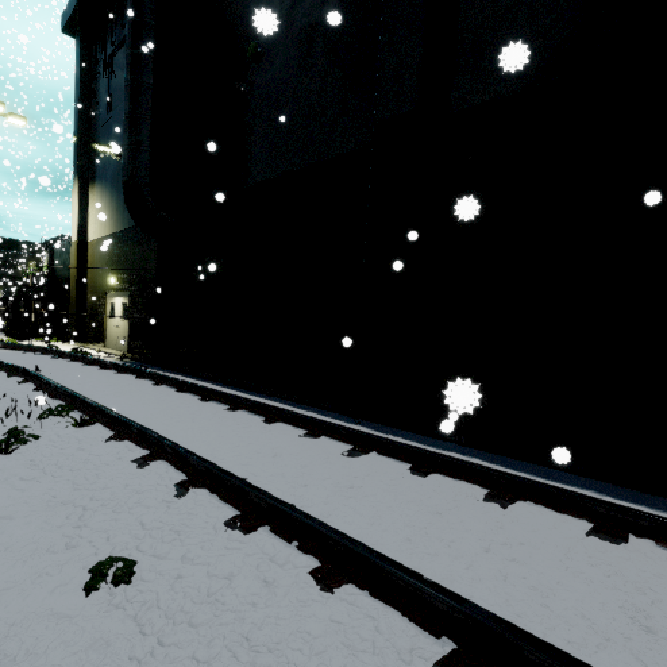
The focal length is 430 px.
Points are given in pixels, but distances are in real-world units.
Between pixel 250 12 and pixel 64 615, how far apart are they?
13.5m

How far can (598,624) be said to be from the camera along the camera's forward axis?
6.78 feet

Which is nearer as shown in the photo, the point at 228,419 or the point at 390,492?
the point at 390,492

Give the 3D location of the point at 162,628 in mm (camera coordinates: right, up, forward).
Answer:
(-823, -1427, 1981)

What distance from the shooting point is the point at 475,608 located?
1815mm

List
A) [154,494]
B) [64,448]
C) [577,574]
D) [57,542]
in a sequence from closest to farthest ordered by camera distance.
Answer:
[577,574]
[57,542]
[154,494]
[64,448]

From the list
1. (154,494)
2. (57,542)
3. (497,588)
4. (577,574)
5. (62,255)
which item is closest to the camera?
(497,588)

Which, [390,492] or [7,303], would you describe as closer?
[390,492]

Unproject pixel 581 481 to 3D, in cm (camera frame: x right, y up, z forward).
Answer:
(280, -169, 475)

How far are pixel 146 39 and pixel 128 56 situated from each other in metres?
0.64

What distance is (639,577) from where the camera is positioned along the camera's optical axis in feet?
8.23

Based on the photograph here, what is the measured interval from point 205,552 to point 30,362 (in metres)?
10.5

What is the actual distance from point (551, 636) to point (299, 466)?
273 centimetres

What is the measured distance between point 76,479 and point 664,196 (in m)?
6.75

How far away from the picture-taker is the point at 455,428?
6.70m

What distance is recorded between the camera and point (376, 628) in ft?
6.19

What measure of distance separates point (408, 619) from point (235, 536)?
1.22 m

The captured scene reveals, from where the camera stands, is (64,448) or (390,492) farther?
(64,448)

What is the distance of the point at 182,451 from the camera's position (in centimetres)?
387

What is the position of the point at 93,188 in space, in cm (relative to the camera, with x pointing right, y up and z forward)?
(-1137, 675, 2119)

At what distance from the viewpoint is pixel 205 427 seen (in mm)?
5645

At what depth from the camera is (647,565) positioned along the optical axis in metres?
2.73

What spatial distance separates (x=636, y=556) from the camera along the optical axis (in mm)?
2792
